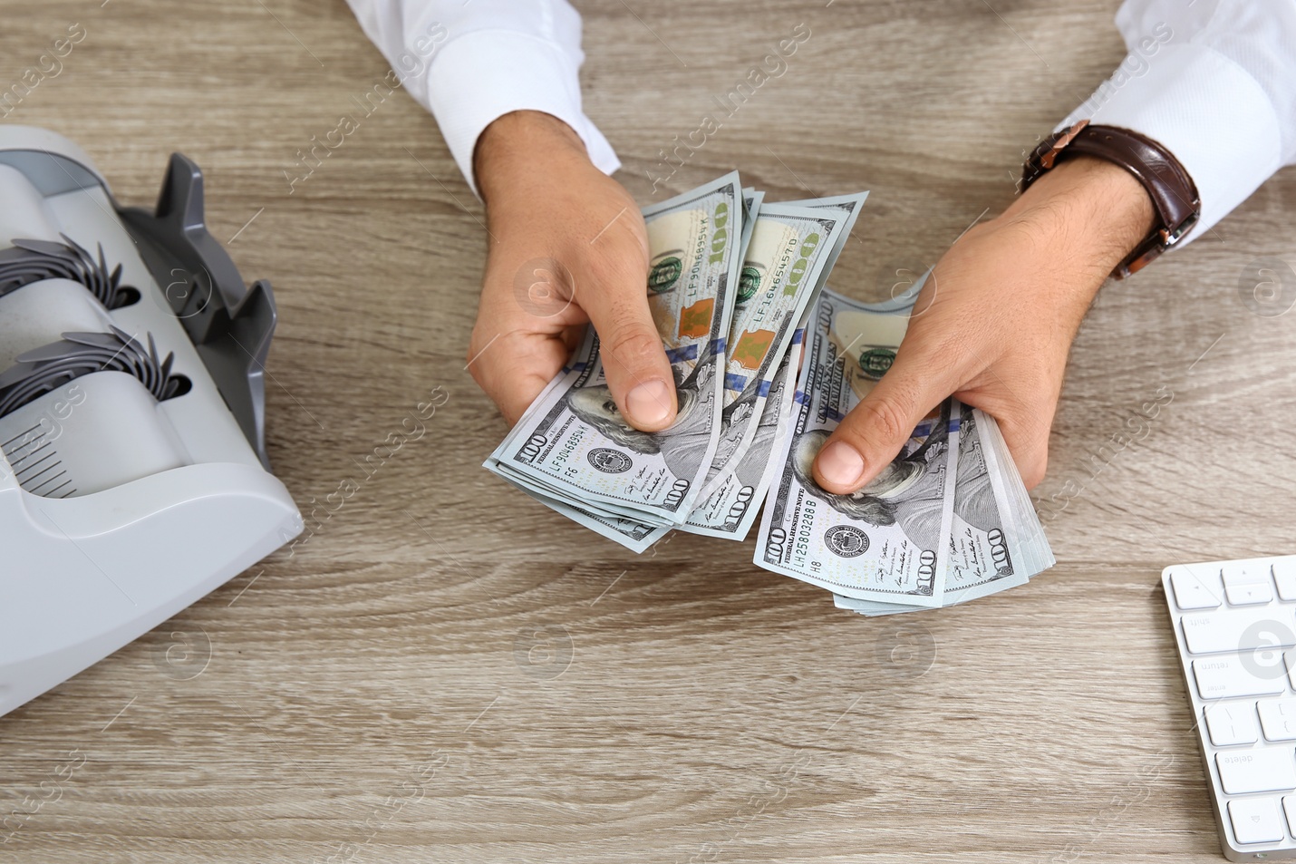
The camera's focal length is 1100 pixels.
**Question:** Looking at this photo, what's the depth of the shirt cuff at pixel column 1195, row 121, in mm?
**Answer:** roughly 414 millimetres

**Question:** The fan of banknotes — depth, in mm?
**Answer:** roughly 375 millimetres

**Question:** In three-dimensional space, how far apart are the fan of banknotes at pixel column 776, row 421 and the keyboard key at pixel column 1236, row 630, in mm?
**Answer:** roughly 165 millimetres

